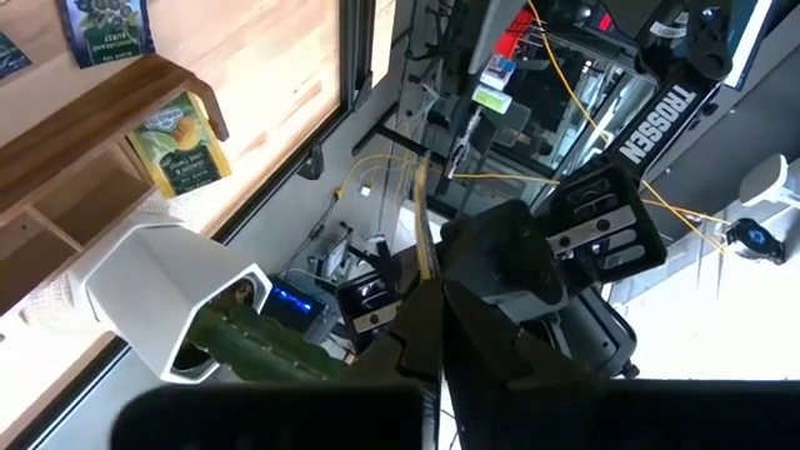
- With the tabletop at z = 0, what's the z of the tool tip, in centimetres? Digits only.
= 32.5
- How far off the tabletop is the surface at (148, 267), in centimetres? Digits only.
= 7.7
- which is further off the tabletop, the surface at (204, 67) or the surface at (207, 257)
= surface at (207, 257)
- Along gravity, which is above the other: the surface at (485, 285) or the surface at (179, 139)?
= surface at (485, 285)
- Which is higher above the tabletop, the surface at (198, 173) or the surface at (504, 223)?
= surface at (504, 223)
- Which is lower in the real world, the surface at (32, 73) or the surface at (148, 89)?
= surface at (32, 73)
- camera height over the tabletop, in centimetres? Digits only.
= 32.3
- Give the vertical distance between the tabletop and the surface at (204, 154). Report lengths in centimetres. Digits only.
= 6.6
